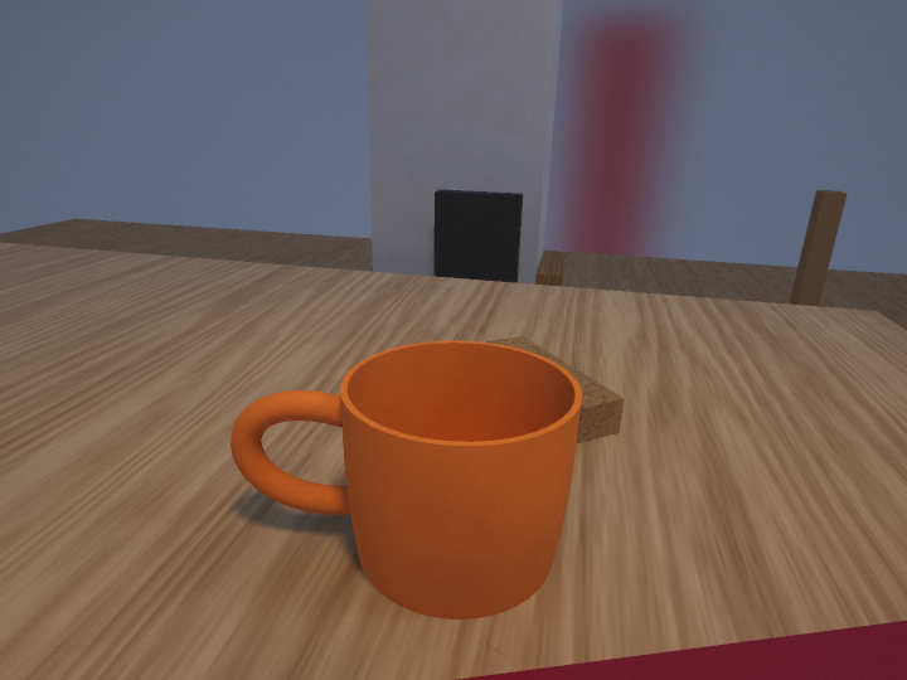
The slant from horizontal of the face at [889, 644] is 0°.
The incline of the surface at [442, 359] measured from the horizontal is 90°.
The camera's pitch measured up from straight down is 69°.
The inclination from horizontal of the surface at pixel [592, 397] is 2°.
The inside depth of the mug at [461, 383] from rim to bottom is 6 cm.
